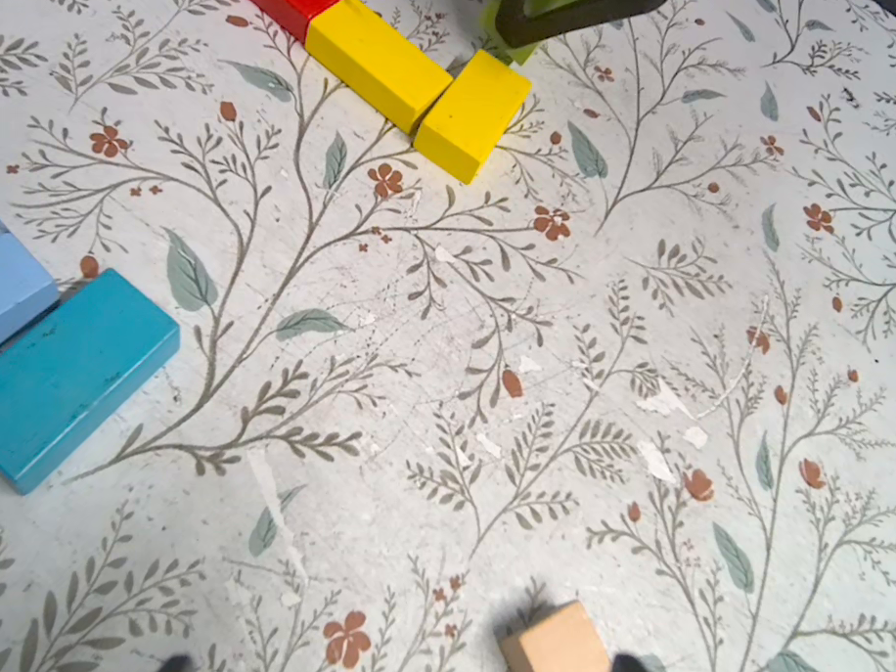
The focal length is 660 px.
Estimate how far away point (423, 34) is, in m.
0.318
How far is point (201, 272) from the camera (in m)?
0.227
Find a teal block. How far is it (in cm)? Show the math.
Position in the image: (59, 380)
Opposite edges: (23, 334), (105, 419)
Size in the image = sqrt((105 - 23)**2 + (419 - 334)**2) = 118 px
True size ~ 3.2 cm
Distance = focal length * true size / size in the image = 660 * 3.2 / 118 = 17.9 cm
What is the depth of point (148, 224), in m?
0.229
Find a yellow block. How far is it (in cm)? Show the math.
Position in the image: (358, 46)
Opposite edges: (318, 15), (430, 105)
Size in the image = sqrt((430 - 318)**2 + (105 - 15)**2) = 144 px
True size ~ 6.1 cm
Distance = focal length * true size / size in the image = 660 * 6.1 / 144 = 28.0 cm
